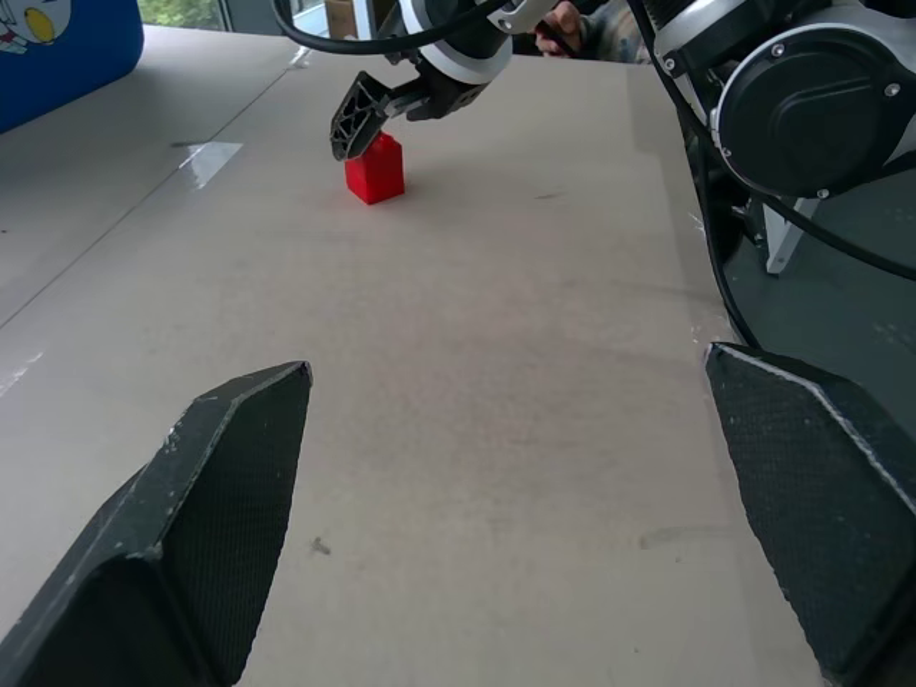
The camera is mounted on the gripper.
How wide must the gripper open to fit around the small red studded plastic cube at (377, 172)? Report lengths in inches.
1.6
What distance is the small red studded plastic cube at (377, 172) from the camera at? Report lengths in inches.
14.8
